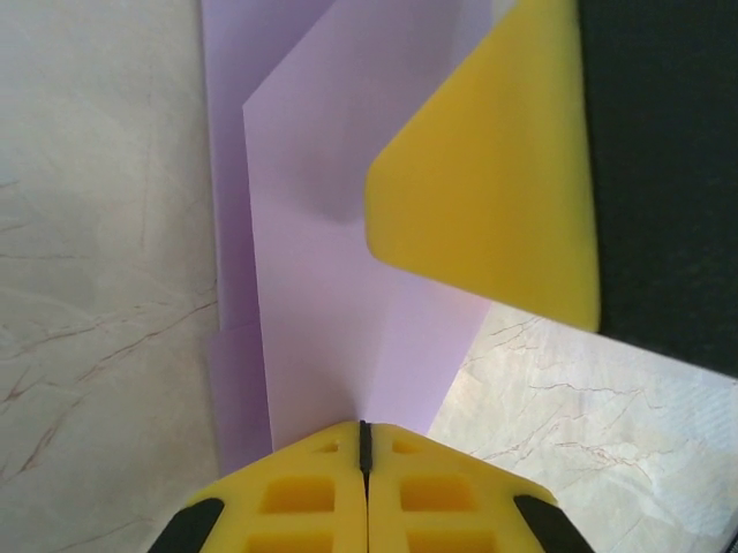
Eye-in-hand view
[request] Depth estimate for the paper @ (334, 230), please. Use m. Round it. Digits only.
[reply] 0.10
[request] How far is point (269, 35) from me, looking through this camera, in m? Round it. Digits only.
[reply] 0.10
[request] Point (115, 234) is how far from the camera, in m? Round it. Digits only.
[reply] 0.08
